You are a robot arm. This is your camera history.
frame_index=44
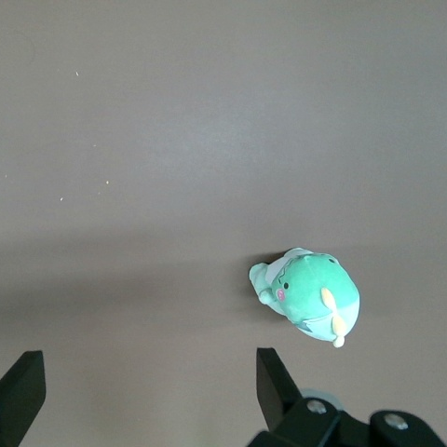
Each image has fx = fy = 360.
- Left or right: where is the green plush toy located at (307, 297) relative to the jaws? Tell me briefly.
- From what I can see, right.
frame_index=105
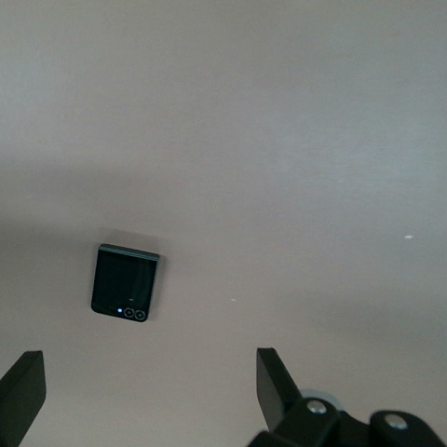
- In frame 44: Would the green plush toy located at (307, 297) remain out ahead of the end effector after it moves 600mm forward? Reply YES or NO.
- NO.
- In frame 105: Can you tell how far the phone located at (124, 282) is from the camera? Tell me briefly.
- About 424mm from the camera.
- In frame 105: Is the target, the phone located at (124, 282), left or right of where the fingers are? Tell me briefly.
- Should be left.
